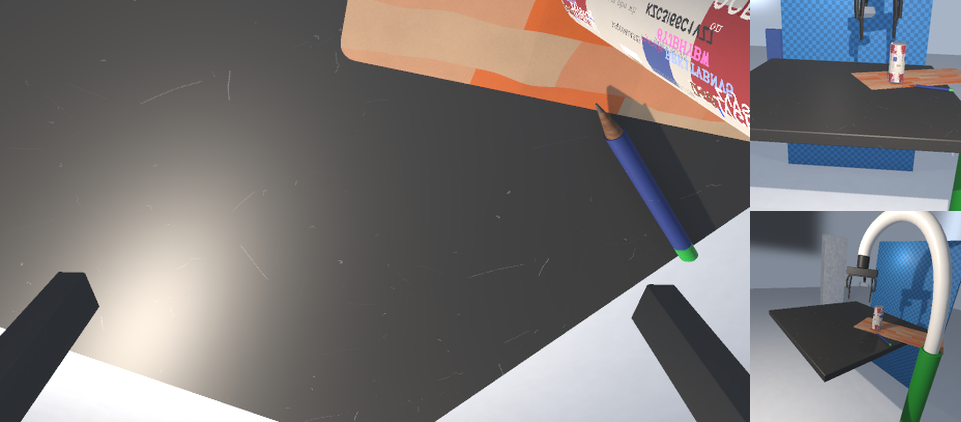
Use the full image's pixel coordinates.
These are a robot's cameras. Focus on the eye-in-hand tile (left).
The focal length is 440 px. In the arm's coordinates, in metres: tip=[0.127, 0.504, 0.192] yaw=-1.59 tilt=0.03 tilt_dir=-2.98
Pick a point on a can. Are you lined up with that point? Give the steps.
Can: pixel (703, 16)
Spot straight below the gripper: (367, 51)
Offset right in the picture ≈ 0.084 m
Offset up in the picture ≈ 0.043 m
Picture right, in the arm's axes = (cos(yaw), sin(yaw)) = (cos(-1.59), sin(-1.59)) = (-0.019, -1.000)
Picture up, in the arm's axes = (-sin(yaw), cos(yaw)) = (1.000, -0.019)
Move = offset right · picture right + offset up · picture up = 0.084 · (-0.019, -1.000) + 0.043 · (1.000, -0.019) = (0.041, -0.085) m
New position = tip + move = (0.127, 0.504) + (0.041, -0.085) = (0.168, 0.419) m
Length of the move = √(0.041² + (-0.085)²) = 0.094 m
Lined up (within 0.02 m)? 0.094 ≥ 0.02, so no
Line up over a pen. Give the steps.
Pen: pixel (646, 187)
Spot straight below the gripper: (367, 51)
Offset right in the picture ≈ 0.159 m
Offset up in the picture ≈ -0.071 m
Picture right, in the arm's axes = (cos(yaw), sin(yaw)) = (cos(-1.59), sin(-1.59)) = (-0.019, -1.000)
Picture up, in the arm's axes = (-sin(yaw), cos(yaw)) = (1.000, -0.019)
Move = offset right · picture right + offset up · picture up = 0.159 · (-0.019, -1.000) + (-0.071) · (1.000, -0.019) = (-0.074, -0.158) m
New position = tip + move = (0.127, 0.504) + (-0.074, -0.158) = (0.053, 0.346) m
Length of the move = √((-0.074)² + (-0.158)²) = 0.174 m
Lined up before moving (within 0.02 m)? 0.174 ≥ 0.02, so no
